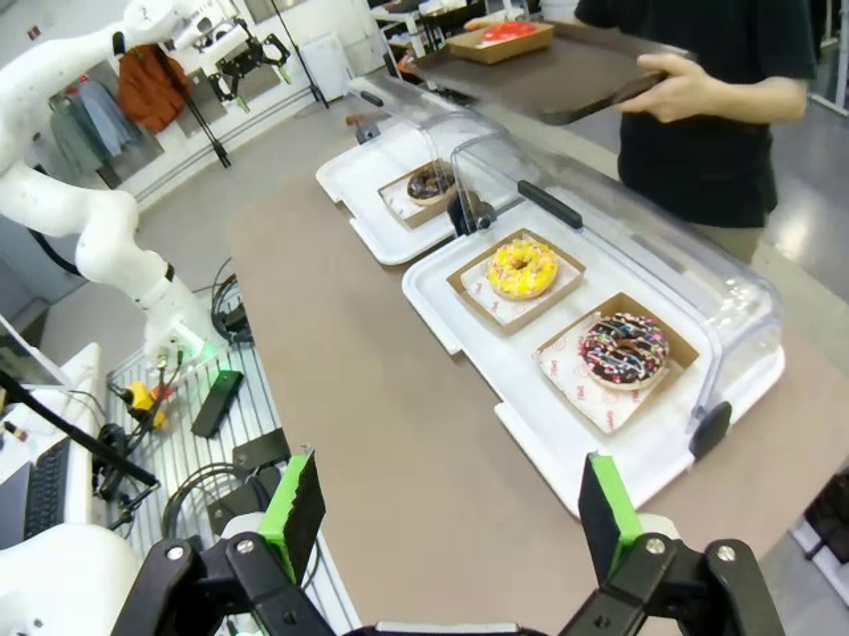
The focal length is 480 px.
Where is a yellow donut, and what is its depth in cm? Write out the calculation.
Location: (523, 265)
Edges: (488, 268), (557, 268)
Apparent size = 557 - 488 = 69 px
Physical size ≈ 9.3 cm
Depth = focal length · physical size / apparent size = 480 · 9.3 / 69 = 64.7 cm
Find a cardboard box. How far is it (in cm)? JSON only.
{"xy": [549, 298], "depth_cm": 59.1}
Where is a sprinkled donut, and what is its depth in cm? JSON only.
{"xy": [624, 347], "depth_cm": 48.9}
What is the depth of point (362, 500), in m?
0.52
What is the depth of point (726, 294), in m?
0.34
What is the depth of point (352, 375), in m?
0.64
